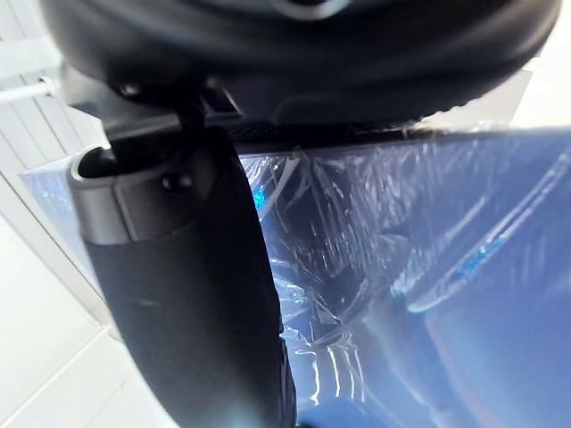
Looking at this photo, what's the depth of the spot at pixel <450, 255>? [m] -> 0.081
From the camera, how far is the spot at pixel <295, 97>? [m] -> 0.048
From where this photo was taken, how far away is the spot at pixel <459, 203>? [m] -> 0.069
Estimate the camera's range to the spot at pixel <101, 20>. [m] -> 0.038
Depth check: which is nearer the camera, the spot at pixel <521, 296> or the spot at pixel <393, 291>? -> spot at pixel <521, 296>
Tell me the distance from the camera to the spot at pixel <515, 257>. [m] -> 0.070
